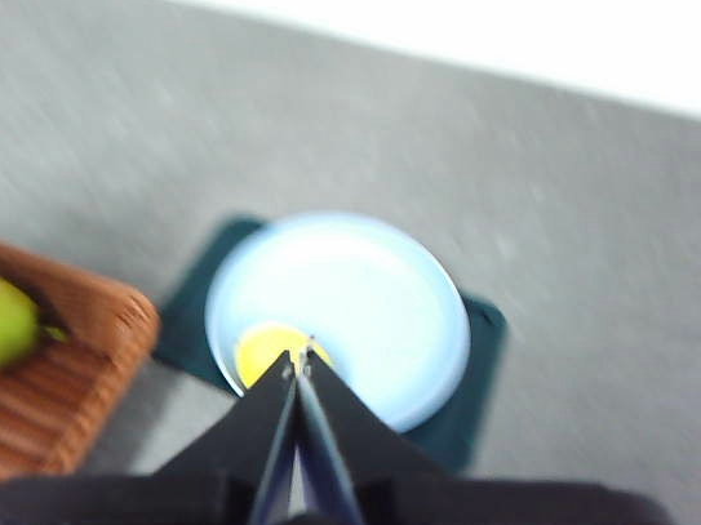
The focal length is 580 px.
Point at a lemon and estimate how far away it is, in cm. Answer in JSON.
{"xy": [264, 343], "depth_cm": 41.4}
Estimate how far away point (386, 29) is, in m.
0.736
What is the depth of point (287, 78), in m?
0.706
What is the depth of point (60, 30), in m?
0.774
